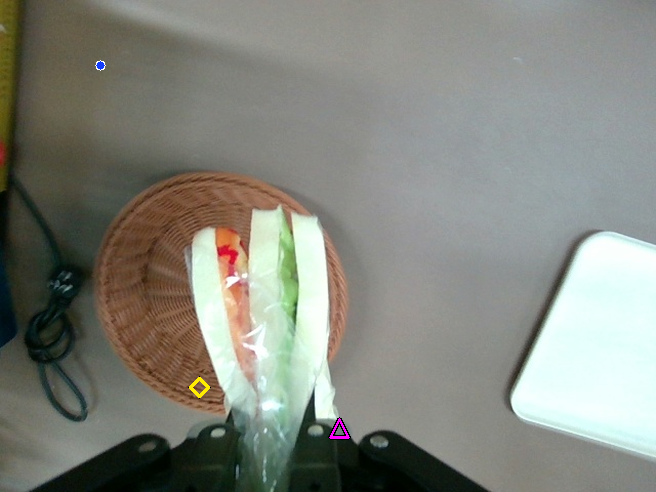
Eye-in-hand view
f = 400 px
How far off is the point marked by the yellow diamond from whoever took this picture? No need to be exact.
50 centimeters.
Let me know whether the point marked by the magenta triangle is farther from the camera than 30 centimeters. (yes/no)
No.
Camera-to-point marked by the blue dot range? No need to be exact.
46 centimeters.
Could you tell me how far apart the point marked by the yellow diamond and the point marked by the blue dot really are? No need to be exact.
40 centimeters.
